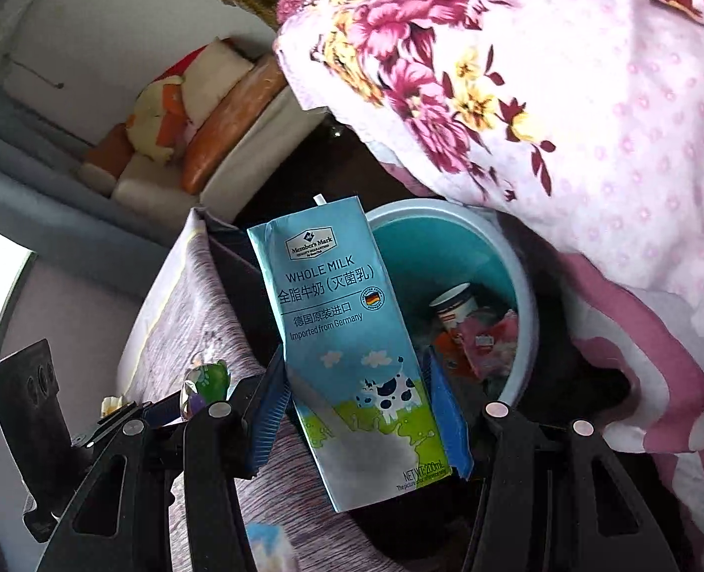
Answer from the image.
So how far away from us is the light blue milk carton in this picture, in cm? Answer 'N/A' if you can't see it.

11.0 cm

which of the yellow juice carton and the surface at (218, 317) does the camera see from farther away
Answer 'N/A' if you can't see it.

N/A

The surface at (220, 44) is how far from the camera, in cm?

109.5 cm

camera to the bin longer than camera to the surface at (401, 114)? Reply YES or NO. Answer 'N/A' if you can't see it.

YES

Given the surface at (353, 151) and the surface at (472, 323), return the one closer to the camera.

The surface at (472, 323)

